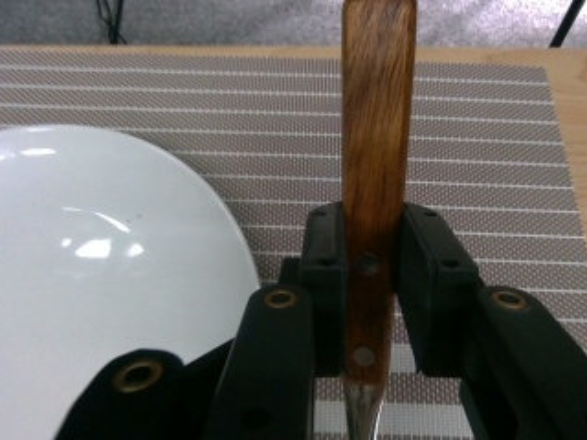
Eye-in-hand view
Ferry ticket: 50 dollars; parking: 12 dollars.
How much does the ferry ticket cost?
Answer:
The ferry ticket costs 50 dollars.
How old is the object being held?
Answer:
The photo doesn't show how old it is.
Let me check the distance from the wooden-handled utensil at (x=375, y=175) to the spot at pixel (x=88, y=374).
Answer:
It's about 0.145 metres.
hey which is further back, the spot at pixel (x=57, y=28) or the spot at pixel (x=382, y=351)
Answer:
The spot at pixel (x=57, y=28) sits farther back.
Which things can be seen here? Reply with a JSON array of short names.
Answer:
["white plate", "utensil with wooden handle", "black gripper", "striped mat", "wooden tabletop", "grey floor", "black cable"]
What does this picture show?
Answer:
A black gripper holds a utensil by its brown wooden handle above a striped mat, with a shiny white plate on the left.
